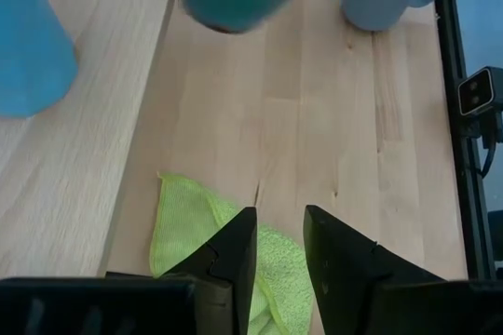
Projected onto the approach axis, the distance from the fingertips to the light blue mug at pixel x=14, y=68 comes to 0.066 m.
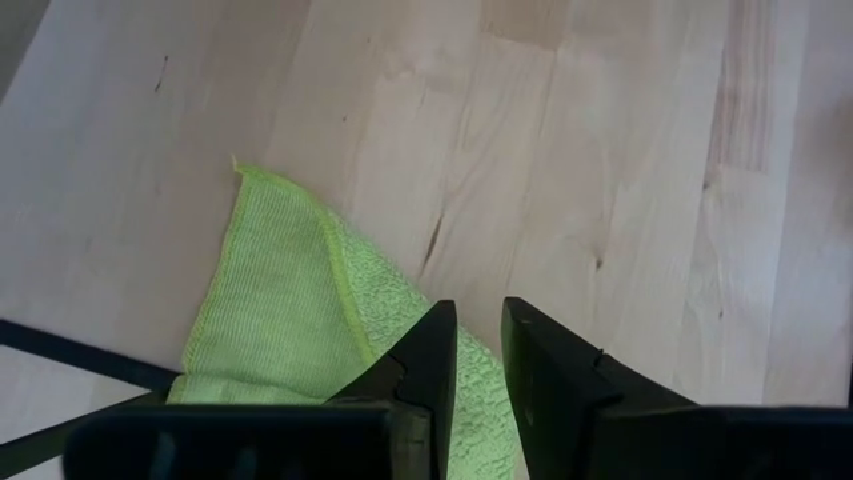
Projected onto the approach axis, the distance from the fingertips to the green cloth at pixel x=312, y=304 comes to 0.093 m.
